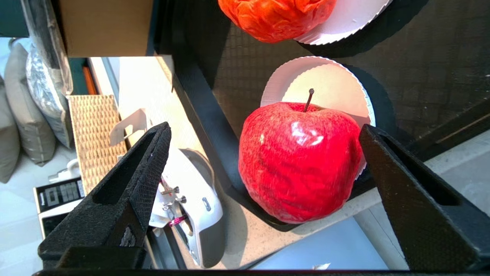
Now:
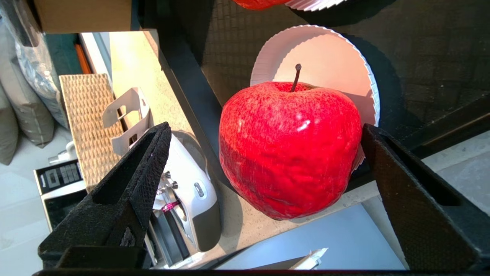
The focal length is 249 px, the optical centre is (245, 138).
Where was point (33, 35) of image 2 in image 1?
[62, 58]
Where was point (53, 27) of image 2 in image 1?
[76, 52]
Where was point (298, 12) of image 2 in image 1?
[304, 45]
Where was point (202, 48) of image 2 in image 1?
[214, 73]
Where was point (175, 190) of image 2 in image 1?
[183, 204]
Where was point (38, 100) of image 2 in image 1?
[43, 119]
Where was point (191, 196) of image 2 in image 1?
[199, 210]
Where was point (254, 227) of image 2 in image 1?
[258, 241]
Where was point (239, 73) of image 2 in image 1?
[248, 96]
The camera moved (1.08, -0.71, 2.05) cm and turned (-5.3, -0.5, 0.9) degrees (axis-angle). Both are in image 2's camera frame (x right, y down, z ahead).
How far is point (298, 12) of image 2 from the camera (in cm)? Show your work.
Same point in image 1: (304, 45)
Lens distortion: small
With the camera's turn undone = (304, 45) rotated by (5.3, 0.5, -0.9) degrees = (307, 17)
Shift in x = 307 - 298 = 9 px, too small to triangulate
Depth ≈ 15.8 cm
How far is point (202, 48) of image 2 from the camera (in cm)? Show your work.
Same point in image 1: (214, 73)
Lens distortion: small
With the camera's turn undone = (214, 73) rotated by (5.3, 0.5, -0.9) degrees = (214, 48)
Shift in x = 214 - 202 = 12 px
Pixels from centre = 214 - 245 = -31 px
Depth = (focal length × move right - pixels from centre × move ahead) / shift = (249 × 1.08 - (-31) × 2.05) / 12 = (268.92 - (-63.55)) / 12 = 332.47 / 12 = 27.7 cm
